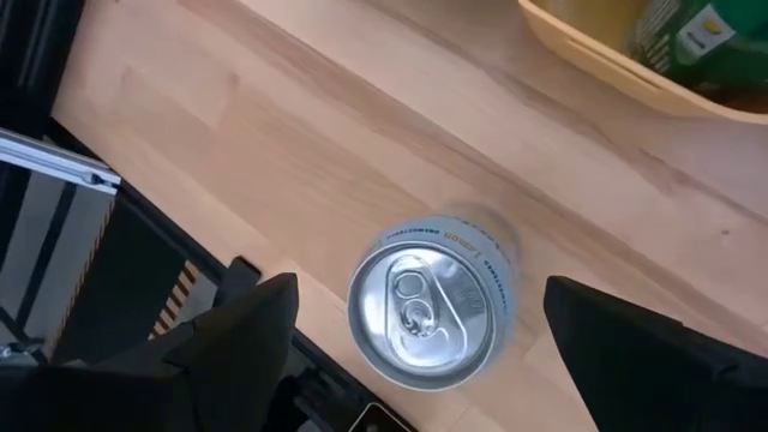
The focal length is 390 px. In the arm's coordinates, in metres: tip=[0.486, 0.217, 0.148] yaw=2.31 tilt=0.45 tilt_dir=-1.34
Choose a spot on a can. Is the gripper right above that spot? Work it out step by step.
Can: at (430, 300)
Spot straight below the gripper: (438, 269)
Gap right in the picture ~ -0.003 m
Gap up in the picture ~ -0.011 m
Picture right, in the arm's axes = (cos(yaw), sin(yaw)) = (cos(2.31), sin(2.31)) = (-0.674, 0.739)
Picture up, in the arm's axes = (-sin(yaw), cos(yaw)) = (-0.739, -0.674)
Move = gap right * picture right + gap up * picture up = -0.003 * (-0.674, 0.739) + (-0.011) * (-0.739, -0.674) = (0.010, 0.005) m
Goal = tip + move = (0.486, 0.217) + (0.010, 0.005) = (0.496, 0.222) m
Length of the move = sqrt(0.010**2 + 0.005**2) = 0.011 m
Lined up (within 0.02 m)? 0.011 < 0.02, so yes
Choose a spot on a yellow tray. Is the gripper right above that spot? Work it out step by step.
Yellow tray: at (588, 40)
Spot straight below the gripper: (438, 269)
Gap right in the picture ~ 0.042 m
Gap up in the picture ~ 0.080 m
Picture right, in the arm's axes = (cos(yaw), sin(yaw)) = (cos(2.31), sin(2.31)) = (-0.674, 0.739)
Picture up, in the arm's axes = (-sin(yaw), cos(yaw)) = (-0.739, -0.674)
Move = gap right * picture right + gap up * picture up = 0.042 * (-0.674, 0.739) + 0.080 * (-0.739, -0.674) = (-0.087, -0.023) m
Goal = tip + move = (0.486, 0.217) + (-0.087, -0.023) = (0.399, 0.194) m
Length of the move = sqrt((-0.087)**2 + (-0.023)**2) = 0.090 m
Lined up (within 0.02 m)? 0.090 >= 0.02, so no
